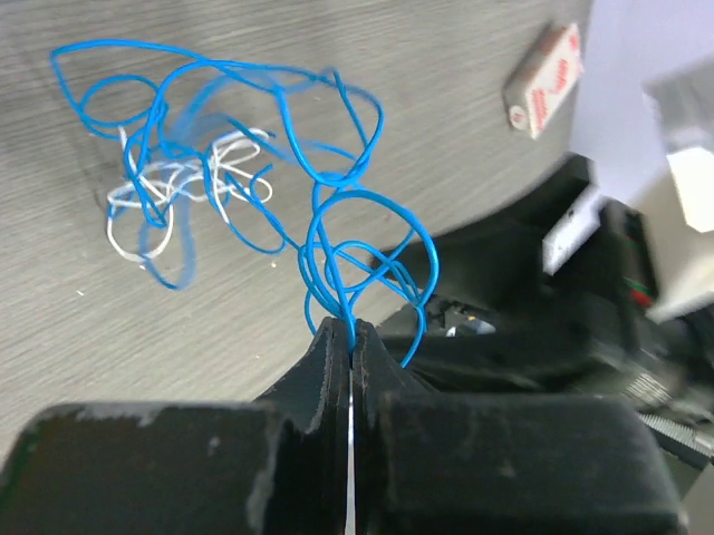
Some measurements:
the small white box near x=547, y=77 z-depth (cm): 46.2
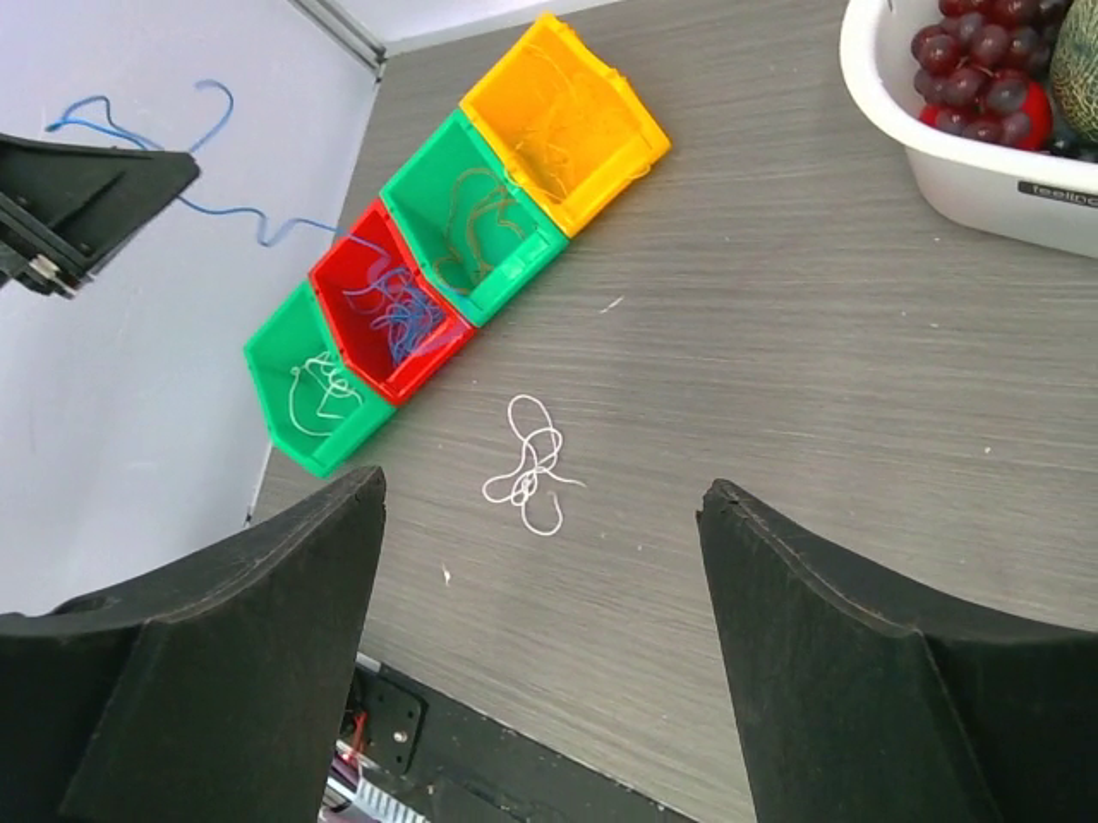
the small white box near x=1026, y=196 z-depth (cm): 36.7
